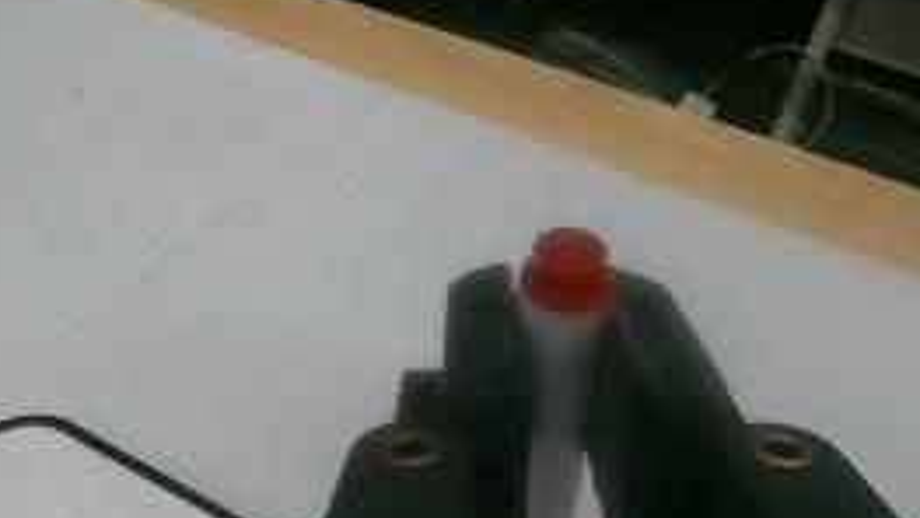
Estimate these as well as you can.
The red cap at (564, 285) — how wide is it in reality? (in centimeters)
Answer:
around 1.0 centimetres
